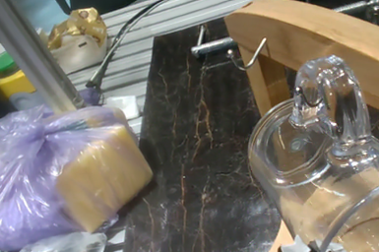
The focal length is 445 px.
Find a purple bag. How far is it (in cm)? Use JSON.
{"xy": [26, 179], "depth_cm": 44.1}
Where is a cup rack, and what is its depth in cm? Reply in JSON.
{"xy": [376, 65], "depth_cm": 21.1}
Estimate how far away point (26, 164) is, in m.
0.44
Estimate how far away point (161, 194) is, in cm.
51.0
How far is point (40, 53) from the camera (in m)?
0.51
